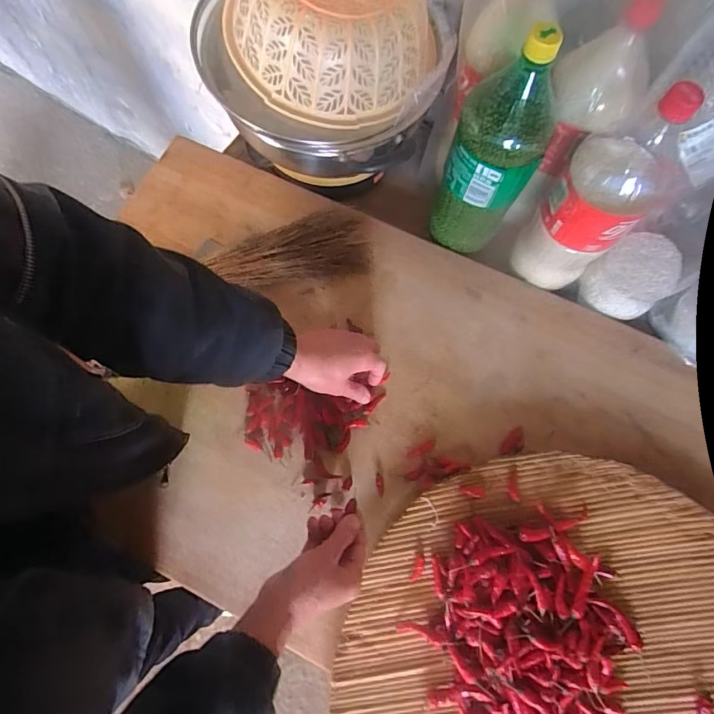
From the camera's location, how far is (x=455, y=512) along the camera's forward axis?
1.749ft

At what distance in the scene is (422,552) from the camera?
20.50 inches

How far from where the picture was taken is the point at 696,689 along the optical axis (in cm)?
48.5

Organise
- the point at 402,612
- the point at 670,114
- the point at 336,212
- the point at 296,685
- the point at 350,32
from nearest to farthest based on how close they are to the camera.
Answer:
the point at 670,114, the point at 350,32, the point at 402,612, the point at 336,212, the point at 296,685

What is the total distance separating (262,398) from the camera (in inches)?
23.15

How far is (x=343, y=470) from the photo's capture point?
22.21 inches

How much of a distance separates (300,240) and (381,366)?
0.707 feet

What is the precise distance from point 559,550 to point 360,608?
9.23 inches

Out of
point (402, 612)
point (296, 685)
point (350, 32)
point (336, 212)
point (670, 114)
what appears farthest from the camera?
point (296, 685)

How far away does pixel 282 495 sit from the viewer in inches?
22.14

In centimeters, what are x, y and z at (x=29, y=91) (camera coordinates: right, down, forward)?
(-115.0, -93.2, 156.9)

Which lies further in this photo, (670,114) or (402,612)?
(402,612)

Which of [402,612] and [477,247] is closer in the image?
[402,612]

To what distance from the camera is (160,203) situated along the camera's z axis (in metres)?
0.68

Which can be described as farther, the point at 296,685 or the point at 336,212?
the point at 296,685

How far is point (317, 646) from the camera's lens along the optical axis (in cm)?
51.4

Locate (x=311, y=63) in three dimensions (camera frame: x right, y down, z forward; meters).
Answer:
(-0.048, -0.308, 0.469)

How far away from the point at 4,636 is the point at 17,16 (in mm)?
1588

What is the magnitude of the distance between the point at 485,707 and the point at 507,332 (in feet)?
1.43

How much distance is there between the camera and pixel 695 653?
496mm

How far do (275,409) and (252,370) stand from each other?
16.5cm

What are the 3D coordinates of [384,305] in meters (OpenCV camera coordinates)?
(0.039, -0.073, 0.628)

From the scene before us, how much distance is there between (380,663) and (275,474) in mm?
242
